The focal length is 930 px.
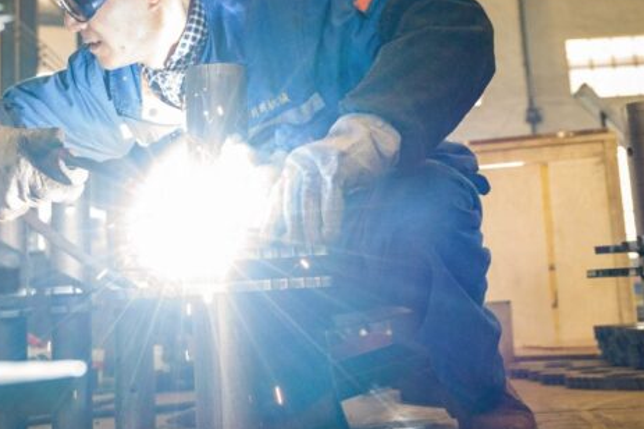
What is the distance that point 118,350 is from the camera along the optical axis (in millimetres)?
3434

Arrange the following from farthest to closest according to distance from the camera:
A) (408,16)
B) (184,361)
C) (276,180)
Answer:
(184,361) → (408,16) → (276,180)

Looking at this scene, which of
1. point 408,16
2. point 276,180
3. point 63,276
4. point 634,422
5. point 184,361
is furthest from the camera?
point 184,361

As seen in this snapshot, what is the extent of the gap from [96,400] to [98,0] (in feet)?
8.11

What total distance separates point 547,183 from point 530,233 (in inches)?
20.0

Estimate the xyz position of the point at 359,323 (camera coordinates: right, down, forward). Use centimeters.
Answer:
(11, 32, 276)

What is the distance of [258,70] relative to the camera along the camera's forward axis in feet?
9.11

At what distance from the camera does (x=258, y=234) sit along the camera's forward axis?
2.02m

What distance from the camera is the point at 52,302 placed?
3.03 m

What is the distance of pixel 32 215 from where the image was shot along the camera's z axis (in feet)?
13.1

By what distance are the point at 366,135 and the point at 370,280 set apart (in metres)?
0.64

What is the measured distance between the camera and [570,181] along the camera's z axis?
8.30 m

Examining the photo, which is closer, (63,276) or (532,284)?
(63,276)

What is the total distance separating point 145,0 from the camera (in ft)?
8.65

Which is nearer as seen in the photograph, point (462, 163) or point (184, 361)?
point (462, 163)

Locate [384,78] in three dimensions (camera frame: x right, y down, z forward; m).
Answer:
(0.15, -0.33, 2.27)

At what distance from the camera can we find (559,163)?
838 cm

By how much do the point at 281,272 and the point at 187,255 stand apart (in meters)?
0.45

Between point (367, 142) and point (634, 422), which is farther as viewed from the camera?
point (634, 422)

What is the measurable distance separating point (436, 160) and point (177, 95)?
32.8 inches

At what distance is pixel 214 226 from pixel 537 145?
6857mm

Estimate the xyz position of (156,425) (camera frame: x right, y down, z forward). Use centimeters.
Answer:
(-59, 75, 333)

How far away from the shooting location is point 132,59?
9.02 feet
